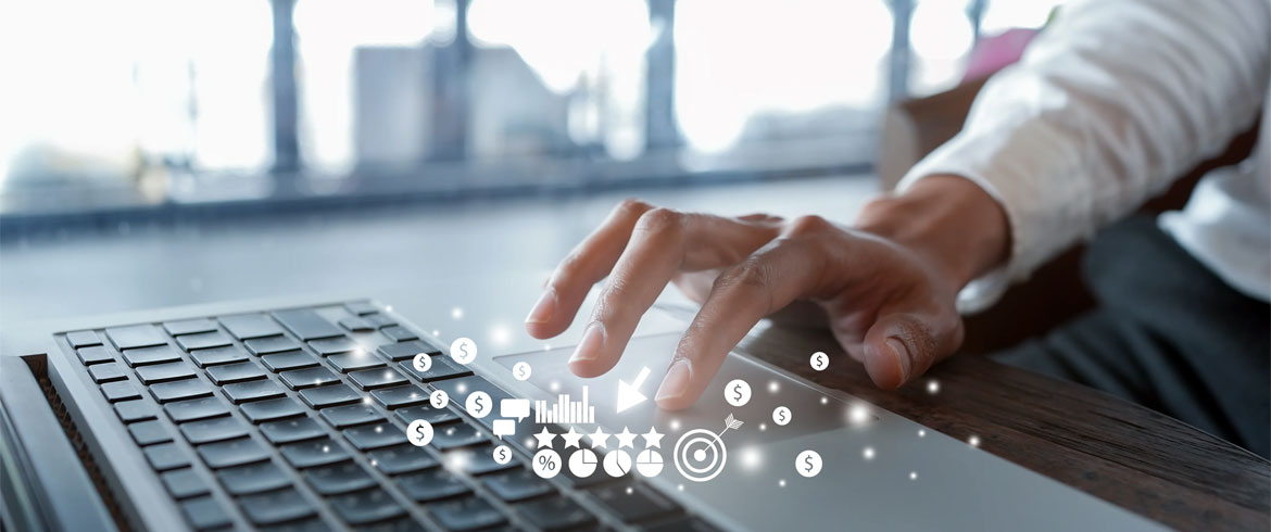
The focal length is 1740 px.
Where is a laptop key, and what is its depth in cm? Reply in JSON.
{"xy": [634, 502], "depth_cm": 33.2}
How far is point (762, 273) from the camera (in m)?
0.434
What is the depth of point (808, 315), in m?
0.482
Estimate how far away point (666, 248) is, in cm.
43.9
